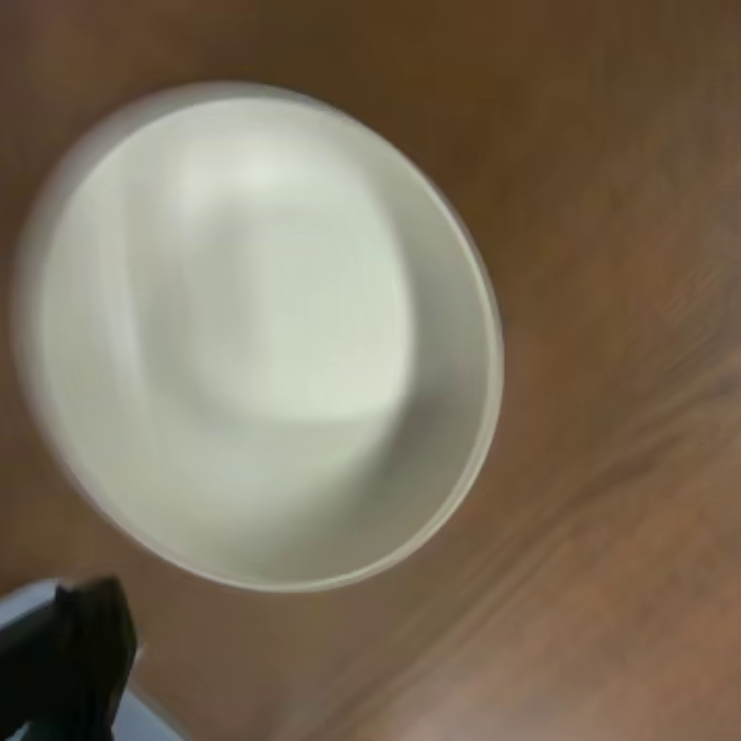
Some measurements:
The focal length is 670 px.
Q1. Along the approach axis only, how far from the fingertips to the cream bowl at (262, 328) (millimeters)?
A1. 224 mm

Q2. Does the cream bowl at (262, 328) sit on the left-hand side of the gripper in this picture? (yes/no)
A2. Yes

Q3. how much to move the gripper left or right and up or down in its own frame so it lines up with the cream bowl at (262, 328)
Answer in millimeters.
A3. Left: 91 mm and down: 43 mm

